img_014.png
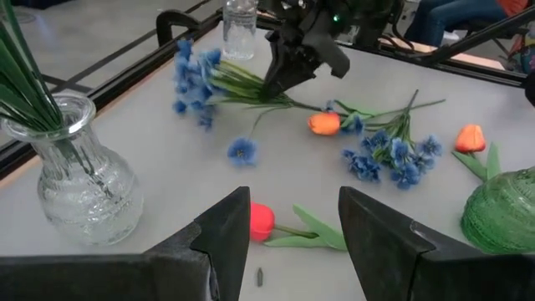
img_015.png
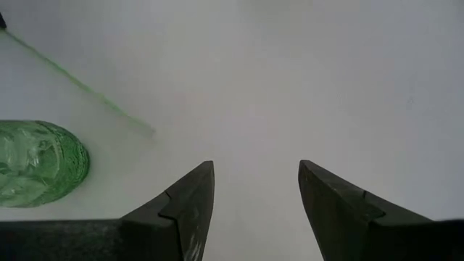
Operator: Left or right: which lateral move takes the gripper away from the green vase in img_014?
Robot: left
